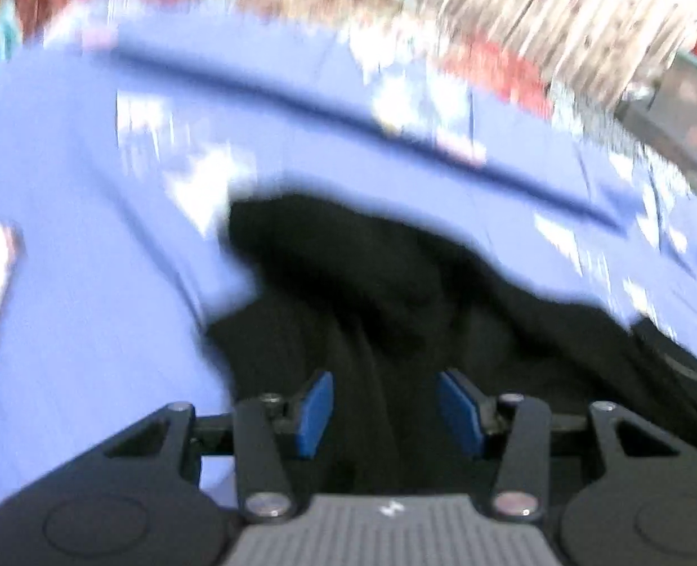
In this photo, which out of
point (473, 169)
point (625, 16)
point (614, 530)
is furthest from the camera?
point (625, 16)

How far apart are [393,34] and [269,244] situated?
1.801ft

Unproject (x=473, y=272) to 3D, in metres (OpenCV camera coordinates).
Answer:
(0.100, -0.009, 0.329)

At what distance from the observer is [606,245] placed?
0.590m

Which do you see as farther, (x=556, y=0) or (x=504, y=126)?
(x=556, y=0)

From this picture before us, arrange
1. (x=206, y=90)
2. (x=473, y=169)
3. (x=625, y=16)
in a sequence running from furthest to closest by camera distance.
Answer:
(x=625, y=16)
(x=473, y=169)
(x=206, y=90)

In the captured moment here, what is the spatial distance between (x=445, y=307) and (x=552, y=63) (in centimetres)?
130.1

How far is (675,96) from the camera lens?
3.200 ft

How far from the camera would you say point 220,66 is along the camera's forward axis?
50.0cm

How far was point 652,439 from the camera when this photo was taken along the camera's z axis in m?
0.068

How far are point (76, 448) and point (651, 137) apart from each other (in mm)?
1488

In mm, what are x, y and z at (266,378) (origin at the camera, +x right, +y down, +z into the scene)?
(-48, 55, 237)

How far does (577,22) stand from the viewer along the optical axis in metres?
1.046

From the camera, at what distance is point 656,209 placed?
69.3 centimetres

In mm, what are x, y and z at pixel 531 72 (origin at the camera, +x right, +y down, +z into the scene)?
(431, -513, 852)

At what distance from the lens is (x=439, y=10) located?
1.087m

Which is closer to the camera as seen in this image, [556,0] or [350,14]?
[350,14]

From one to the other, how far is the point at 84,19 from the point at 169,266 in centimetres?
55.3

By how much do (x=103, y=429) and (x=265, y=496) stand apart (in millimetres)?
175

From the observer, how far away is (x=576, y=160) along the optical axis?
648 mm

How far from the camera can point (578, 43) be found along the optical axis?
1.100m

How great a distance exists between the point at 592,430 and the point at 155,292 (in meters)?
0.260

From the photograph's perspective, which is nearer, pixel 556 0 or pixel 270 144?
pixel 270 144
